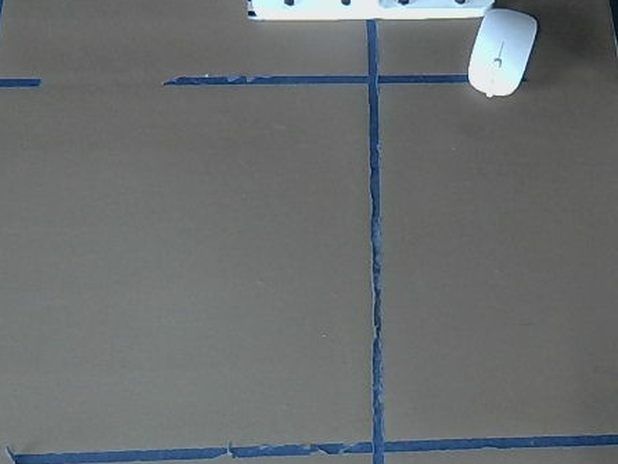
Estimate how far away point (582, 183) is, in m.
0.960
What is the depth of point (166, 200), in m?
0.927
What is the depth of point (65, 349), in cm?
85.8
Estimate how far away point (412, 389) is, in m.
0.859
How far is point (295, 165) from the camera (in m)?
0.954
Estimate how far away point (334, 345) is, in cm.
87.6
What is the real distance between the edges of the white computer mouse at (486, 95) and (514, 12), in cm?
10.8
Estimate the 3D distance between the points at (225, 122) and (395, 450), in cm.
38.6
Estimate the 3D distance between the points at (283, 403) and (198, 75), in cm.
37.4
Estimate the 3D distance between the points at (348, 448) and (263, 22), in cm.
47.9
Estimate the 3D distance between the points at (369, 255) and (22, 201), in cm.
33.7
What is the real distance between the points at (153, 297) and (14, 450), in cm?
17.9
